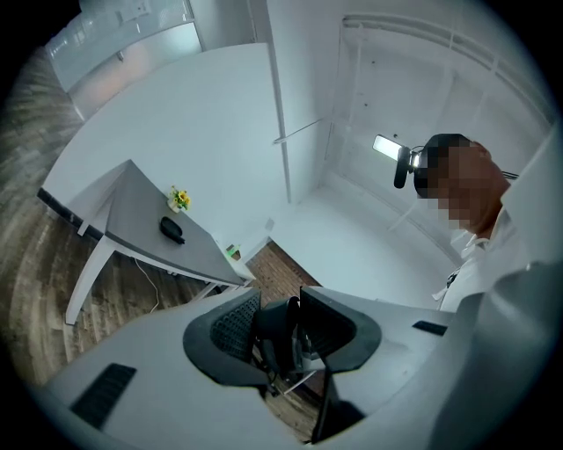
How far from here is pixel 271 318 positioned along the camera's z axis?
0.088 metres

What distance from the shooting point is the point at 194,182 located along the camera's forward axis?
41.64 inches

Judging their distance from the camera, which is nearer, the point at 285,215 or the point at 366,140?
the point at 366,140

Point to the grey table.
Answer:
(142, 216)

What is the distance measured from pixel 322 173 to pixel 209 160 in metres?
2.110

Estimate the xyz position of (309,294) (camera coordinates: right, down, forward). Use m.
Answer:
(0.020, 0.051, 0.087)

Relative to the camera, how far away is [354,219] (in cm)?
232.5

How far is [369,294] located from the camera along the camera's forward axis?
5.639 feet

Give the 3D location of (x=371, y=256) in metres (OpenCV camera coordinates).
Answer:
(1.548, 0.566, 1.974)

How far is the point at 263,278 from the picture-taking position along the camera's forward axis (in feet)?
7.239

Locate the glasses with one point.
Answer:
(276, 344)

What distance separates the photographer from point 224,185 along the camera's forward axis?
1311mm

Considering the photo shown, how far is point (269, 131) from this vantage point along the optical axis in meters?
1.238

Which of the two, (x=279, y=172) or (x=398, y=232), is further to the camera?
(x=398, y=232)

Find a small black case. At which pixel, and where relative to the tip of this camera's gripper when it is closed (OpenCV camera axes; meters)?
[171,231], offset (-0.583, -0.007, 0.483)

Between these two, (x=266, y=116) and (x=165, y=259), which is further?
(x=266, y=116)

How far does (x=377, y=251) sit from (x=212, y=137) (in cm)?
276.4

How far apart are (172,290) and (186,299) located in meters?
0.197

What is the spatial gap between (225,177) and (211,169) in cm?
18.7

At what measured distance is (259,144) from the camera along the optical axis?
1.270m
